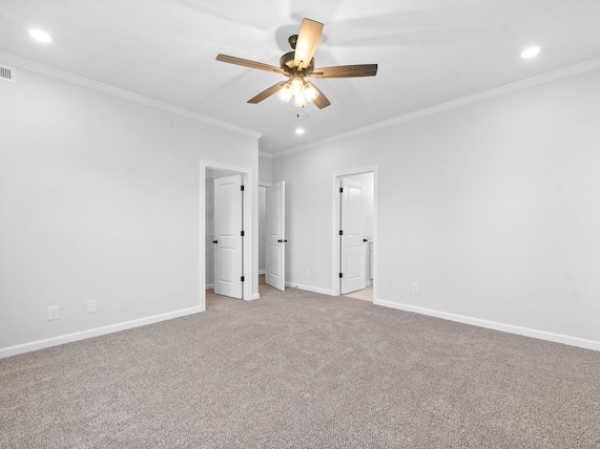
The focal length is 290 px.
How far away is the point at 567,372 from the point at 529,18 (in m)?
2.75

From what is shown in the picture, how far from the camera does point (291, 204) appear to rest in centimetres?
569

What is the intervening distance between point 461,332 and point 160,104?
4.45 metres

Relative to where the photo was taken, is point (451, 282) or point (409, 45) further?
point (451, 282)

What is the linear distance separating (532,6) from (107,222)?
4.25 meters

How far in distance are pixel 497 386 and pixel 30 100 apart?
471 centimetres

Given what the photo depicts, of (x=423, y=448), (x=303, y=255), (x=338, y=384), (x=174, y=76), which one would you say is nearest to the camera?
(x=423, y=448)

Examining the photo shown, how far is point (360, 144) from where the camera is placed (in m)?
4.60

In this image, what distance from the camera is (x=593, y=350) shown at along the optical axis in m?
2.61

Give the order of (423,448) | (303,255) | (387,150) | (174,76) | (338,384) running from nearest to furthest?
(423,448)
(338,384)
(174,76)
(387,150)
(303,255)

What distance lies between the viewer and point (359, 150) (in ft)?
15.1

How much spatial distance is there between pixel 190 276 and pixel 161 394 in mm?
2053

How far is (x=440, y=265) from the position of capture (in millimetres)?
3681

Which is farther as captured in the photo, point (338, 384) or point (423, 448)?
point (338, 384)

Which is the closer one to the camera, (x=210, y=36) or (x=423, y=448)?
(x=423, y=448)

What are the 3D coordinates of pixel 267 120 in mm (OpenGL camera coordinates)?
(-456, 1491, -4206)

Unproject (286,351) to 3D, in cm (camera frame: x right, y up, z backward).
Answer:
(-12, -120, -275)

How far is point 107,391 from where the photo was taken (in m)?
2.15

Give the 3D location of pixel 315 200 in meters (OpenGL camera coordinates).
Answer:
(0.29, 0.42, -5.25)

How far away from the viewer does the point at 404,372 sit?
2.30 metres

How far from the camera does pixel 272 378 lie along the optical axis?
7.48ft

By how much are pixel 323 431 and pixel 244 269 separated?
328 cm

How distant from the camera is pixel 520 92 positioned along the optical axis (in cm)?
306
